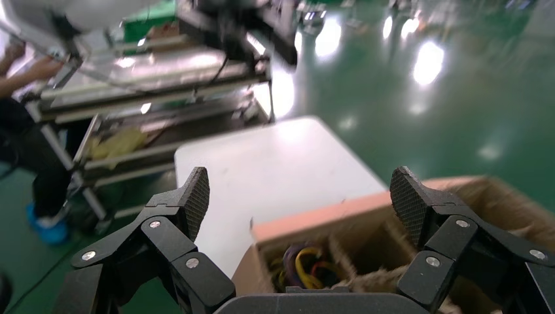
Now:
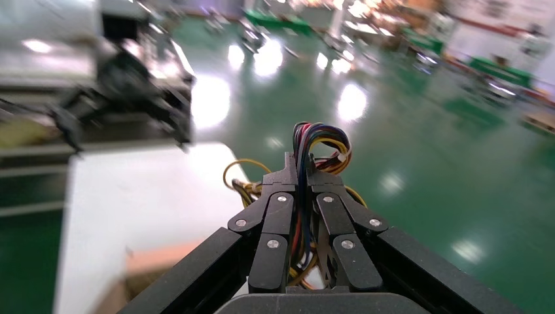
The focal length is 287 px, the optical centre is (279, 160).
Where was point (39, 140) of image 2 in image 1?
[142, 145]
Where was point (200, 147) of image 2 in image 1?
[286, 124]
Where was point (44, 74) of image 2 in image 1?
[135, 83]
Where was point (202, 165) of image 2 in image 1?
[292, 141]
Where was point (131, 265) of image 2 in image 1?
[260, 234]
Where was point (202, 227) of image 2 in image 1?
[307, 201]
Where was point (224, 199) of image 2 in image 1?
[324, 171]
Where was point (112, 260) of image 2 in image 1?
[226, 240]
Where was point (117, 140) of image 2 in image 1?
[203, 137]
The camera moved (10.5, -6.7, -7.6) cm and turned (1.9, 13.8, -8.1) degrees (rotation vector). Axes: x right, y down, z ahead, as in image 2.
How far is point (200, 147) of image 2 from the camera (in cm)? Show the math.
Match in image 1: (286, 124)
Lens distortion: small
Without the rotation = (286, 124) rotated by (-1.9, -13.8, 8.1) degrees = (221, 129)
Disparity in x = 221 - 200 = 21 px
Pixels from centre = 221 - 279 = -58 px
Depth = (focal length × move right - pixels from centre × move ahead) / disparity = (287 × 10.5 - (-58) × (-7.6)) / 21 = (3013.5 - 440.8) / 21 = 2572.7 / 21 = 122.5 cm
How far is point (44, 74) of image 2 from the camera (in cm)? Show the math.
Match in image 1: (135, 83)
Lens distortion: small
Without the rotation = (135, 83) rotated by (-1.9, -13.8, 8.1) degrees = (52, 53)
Disparity in y = 53 - 74 = -21 px
Pixels from centre = 53 - 160 = -107 px
Depth = (focal length × move down - pixels from centre × move ahead) / disparity = (287 × (-6.7) - (-107) × (-7.6)) / (-21) = (-1922.9 - 813.2) / (-21) = -2736.1 / (-21) = 130.3 cm
